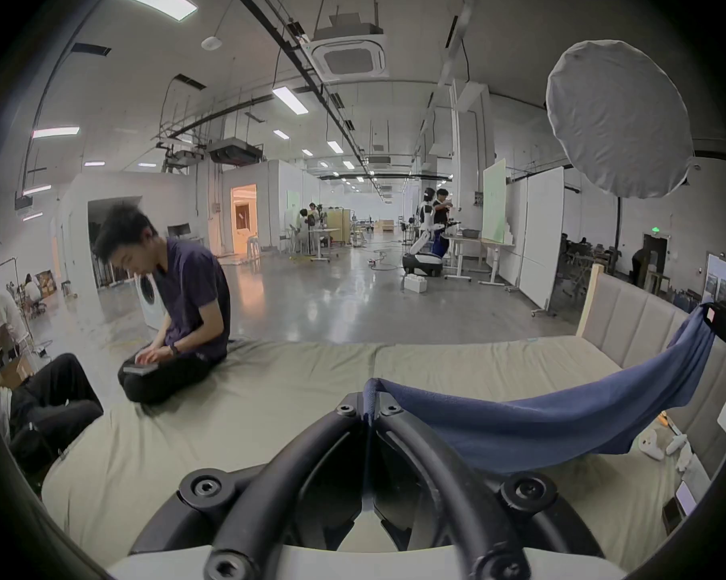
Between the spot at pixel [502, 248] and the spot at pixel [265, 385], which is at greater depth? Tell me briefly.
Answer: The more distant is the spot at pixel [502, 248].
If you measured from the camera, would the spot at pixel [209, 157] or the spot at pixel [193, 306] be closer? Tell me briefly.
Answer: The spot at pixel [193, 306] is closest.
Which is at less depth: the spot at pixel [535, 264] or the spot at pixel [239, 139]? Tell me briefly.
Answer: Closer: the spot at pixel [535, 264]
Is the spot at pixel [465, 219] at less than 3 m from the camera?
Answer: No
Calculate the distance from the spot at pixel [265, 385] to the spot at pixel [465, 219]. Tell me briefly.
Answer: Around 5.60 m, point to point.
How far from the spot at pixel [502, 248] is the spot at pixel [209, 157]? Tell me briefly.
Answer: They're about 8.15 m apart.
